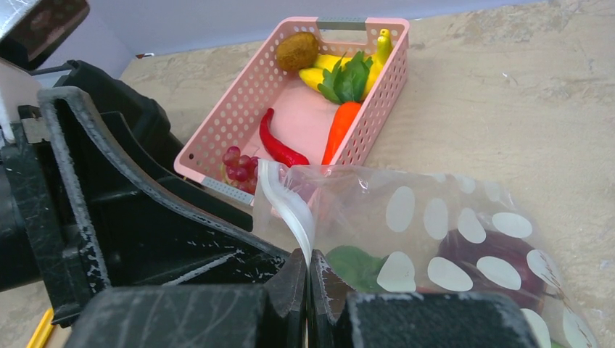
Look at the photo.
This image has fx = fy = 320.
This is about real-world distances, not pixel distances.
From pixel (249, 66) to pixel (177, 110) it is 23.1 cm.
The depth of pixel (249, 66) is 45.7 cm.
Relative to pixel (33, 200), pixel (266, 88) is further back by 39.3 cm.
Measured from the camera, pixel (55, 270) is 10.5 cm away.
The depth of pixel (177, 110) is 61.0 cm.
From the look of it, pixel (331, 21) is 44.8 cm from the camera.
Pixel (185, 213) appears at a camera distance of 12.2 cm.
